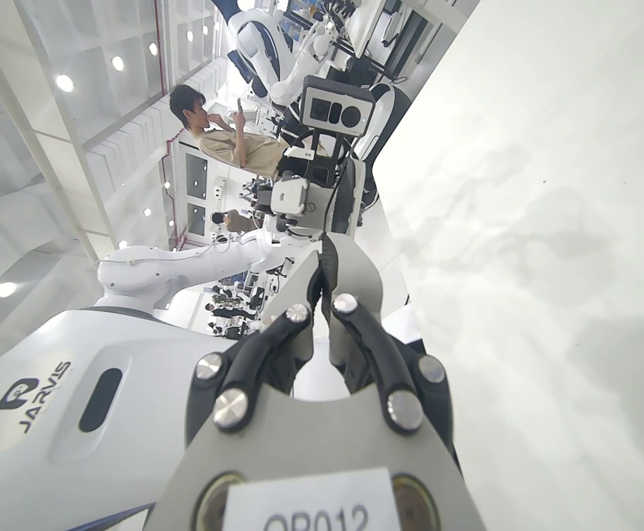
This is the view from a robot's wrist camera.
Range to the table located at column 503, row 201, in meters? Round it. -> approx. 0.24 metres
Say whether the surface at column 378, row 159 is located less than 0.3 metres from the camera that shot this. Reply YES or NO. -> NO
Which would the camera see as farther away: the surface at column 513, row 211 or the surface at column 455, row 203? -> the surface at column 455, row 203
camera to the surface at column 475, row 471 distance pls
(in meters) Round it. -> approx. 0.20 metres
Tell me if the surface at column 364, row 73 is farther away than the surface at column 135, row 125. Reply YES or NO. -> NO
